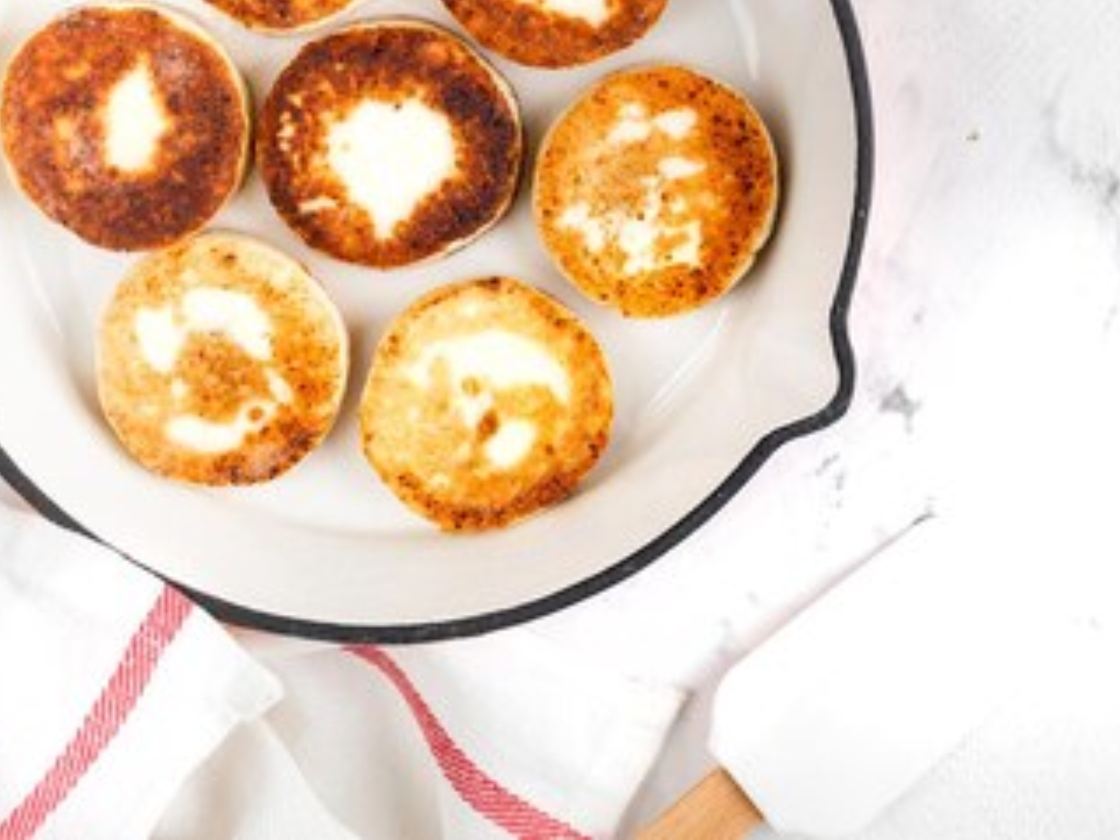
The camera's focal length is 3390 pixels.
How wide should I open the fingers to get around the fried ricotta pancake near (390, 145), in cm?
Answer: around 6.8 centimeters
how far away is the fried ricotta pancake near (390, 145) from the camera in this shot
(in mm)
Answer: around 871 millimeters
